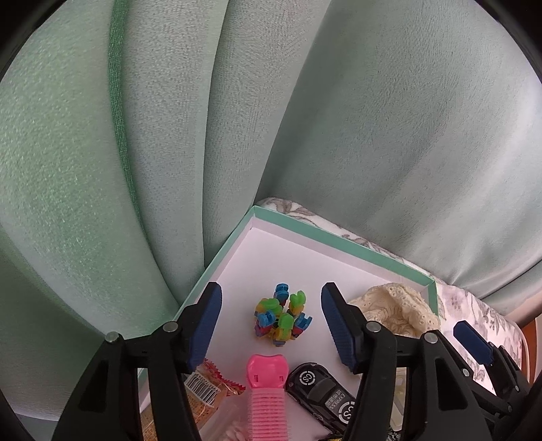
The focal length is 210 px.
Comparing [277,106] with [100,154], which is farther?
[277,106]

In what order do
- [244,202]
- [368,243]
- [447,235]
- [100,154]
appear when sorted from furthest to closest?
[368,243]
[447,235]
[244,202]
[100,154]

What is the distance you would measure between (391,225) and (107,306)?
0.24 m

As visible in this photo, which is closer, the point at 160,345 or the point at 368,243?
the point at 160,345

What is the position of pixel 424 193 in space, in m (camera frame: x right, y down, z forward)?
(0.142, -0.036, 0.149)

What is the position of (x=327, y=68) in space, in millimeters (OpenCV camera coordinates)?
(45, -129, 120)

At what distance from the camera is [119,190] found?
2.48 inches

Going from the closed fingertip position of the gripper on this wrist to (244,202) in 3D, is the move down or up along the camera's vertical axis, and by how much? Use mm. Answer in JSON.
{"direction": "up", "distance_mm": 57}

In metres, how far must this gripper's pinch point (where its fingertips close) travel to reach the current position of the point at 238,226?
0.06

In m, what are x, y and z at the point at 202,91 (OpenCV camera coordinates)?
(-0.026, -0.054, 0.063)

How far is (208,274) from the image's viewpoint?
0.17 m

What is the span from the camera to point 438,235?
0.17 m

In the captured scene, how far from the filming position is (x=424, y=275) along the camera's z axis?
0.22 meters

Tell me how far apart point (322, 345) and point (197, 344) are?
0.14m

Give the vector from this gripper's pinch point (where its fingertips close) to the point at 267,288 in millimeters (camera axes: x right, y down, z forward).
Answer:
(-2, 20, 71)

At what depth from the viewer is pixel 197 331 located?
0.07 m

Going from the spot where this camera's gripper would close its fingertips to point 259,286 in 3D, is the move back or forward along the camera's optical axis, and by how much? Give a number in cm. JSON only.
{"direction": "forward", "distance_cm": 7.1}

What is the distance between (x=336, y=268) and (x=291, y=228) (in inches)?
2.80

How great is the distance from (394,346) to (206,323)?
80mm

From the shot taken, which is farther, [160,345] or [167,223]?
[167,223]

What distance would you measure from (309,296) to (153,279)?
14.8 cm

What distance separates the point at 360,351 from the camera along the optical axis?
0.07m

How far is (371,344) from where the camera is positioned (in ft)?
0.21

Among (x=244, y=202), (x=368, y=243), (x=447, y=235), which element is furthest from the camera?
(x=368, y=243)

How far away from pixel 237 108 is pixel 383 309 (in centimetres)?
20.6

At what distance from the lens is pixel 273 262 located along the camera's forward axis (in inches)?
8.80

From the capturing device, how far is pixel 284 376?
123 mm
